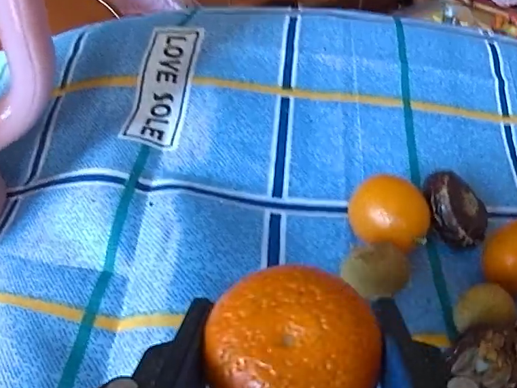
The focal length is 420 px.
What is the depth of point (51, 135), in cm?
23.0
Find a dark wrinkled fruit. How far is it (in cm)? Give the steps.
Pixel: (460, 218)
Endpoints: (447, 170), (467, 248)
Apparent size = √((467 − 447)² + (248 − 170)²) = 81 px
Actual size ≈ 3.9 cm
Depth = focal length × actual size ÷ apparent size = 420 × 3.9 ÷ 81 = 20.2 cm
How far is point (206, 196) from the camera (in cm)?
20.6
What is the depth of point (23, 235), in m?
0.182
